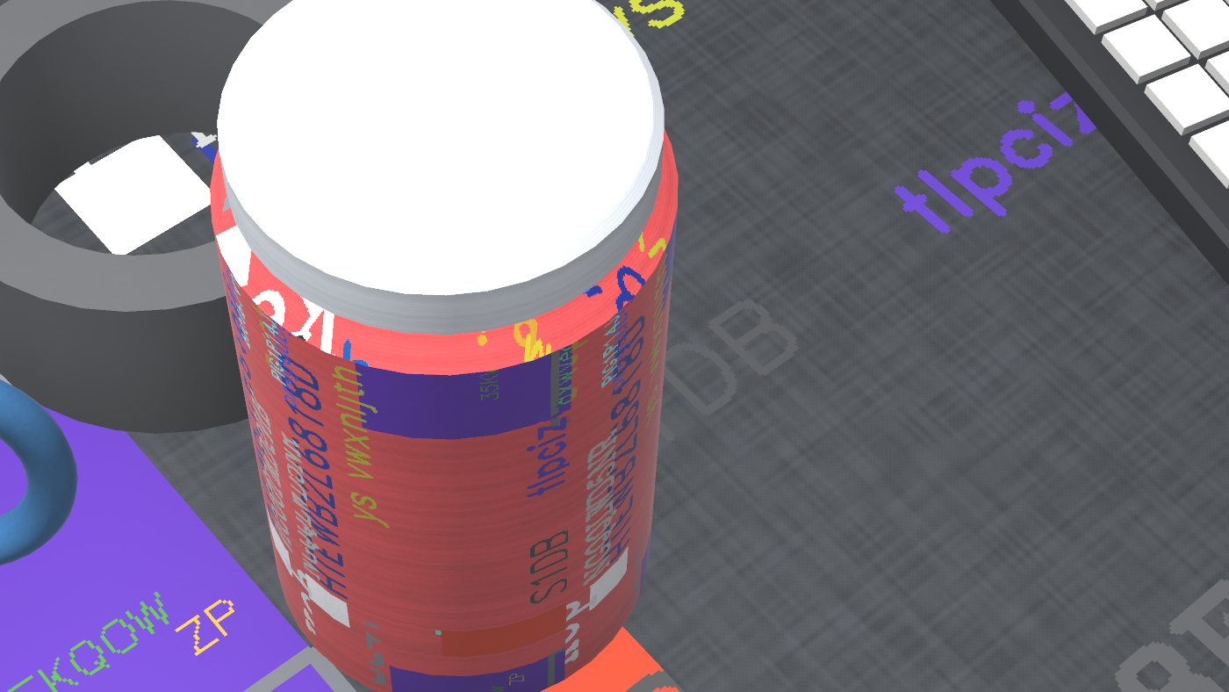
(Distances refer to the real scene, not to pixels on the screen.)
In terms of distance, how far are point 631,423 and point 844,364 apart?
12.8 centimetres

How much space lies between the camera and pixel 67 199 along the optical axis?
1.851ft

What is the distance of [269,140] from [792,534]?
0.183m

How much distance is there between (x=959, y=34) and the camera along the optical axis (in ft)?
1.985

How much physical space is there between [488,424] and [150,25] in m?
0.198

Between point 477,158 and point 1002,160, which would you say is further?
point 1002,160

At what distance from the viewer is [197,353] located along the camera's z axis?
50.2cm

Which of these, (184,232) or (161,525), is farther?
(184,232)

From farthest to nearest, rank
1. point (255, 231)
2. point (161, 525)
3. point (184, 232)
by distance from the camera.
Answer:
point (184, 232)
point (161, 525)
point (255, 231)

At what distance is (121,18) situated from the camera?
0.541 meters

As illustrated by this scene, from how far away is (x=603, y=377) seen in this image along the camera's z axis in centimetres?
40.0

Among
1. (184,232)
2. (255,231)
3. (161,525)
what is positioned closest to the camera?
(255,231)

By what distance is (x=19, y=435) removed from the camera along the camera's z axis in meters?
0.439

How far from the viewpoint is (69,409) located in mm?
524

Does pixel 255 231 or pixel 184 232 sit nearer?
pixel 255 231

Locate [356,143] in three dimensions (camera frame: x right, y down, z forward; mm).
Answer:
(-43, -34, 382)

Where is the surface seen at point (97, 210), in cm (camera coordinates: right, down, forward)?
(-12.8, -3.4, 56.3)

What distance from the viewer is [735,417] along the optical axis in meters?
0.533

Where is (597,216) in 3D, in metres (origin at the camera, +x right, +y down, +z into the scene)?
(-0.003, -0.021, 0.374)

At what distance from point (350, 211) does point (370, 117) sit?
0.020 m

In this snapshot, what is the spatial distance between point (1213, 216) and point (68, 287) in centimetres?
27.2

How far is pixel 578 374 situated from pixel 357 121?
57mm

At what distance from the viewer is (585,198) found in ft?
1.234
